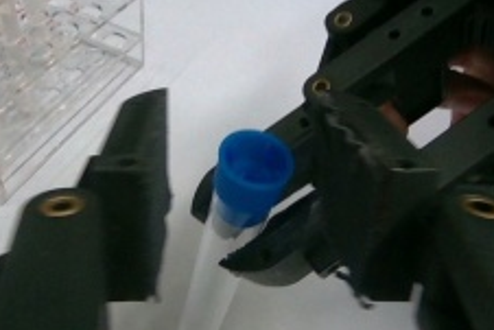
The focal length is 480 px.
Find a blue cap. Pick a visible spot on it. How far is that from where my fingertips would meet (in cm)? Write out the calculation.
Where the fingertips would meet: at (239, 145), depth: about 11.4 cm
Blue cap: at (254, 167), depth: about 10.9 cm
Forward = object depth - fingertip depth = 10.9 - 11.4 = -0.5 cm
Right of the fingertips: about 0.3 cm
Down from the fingertips: about 0.5 cm
Total distance = sqrt(forward^2 + right^2 + down^2) = sqrt((-0.5)^2 + 0.3^2 + 0.5^2) = 0.8 cm
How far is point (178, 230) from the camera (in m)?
0.278
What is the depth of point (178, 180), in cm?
30.3
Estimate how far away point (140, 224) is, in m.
0.079
